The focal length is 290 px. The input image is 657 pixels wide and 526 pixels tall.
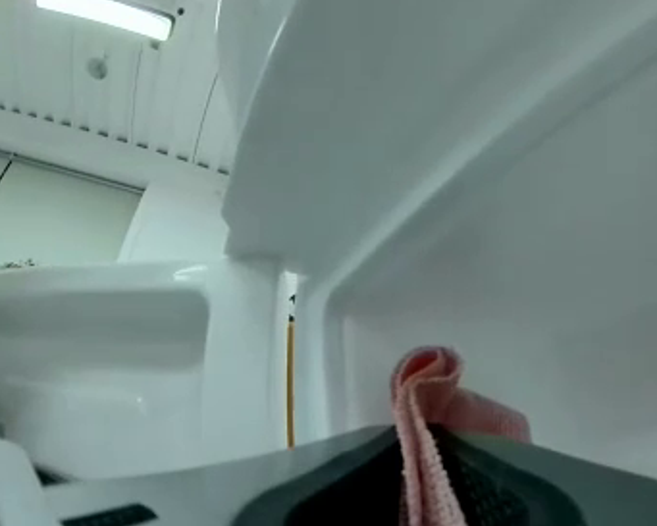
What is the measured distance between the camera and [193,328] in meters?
0.16

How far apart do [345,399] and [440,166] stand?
0.09 m

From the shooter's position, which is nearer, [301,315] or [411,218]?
[411,218]

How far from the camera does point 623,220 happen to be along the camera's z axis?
0.279 feet

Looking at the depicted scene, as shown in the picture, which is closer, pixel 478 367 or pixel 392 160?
pixel 392 160

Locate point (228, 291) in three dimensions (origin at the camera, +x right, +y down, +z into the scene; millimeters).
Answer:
(-49, 13, 144)

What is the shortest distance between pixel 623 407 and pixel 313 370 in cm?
18.2

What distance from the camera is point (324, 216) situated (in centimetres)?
11.8

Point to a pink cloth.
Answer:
[432,507]

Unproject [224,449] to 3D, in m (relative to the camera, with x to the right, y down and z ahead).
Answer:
(-0.046, 0.073, 0.108)

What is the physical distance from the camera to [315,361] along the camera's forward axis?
0.382 feet

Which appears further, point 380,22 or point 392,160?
point 392,160

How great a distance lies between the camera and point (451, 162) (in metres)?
0.07

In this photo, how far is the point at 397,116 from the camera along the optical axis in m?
0.08

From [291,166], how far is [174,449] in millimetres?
152

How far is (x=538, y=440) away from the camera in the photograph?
0.382ft

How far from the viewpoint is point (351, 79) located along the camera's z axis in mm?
72

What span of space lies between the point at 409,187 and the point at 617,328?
0.17 metres
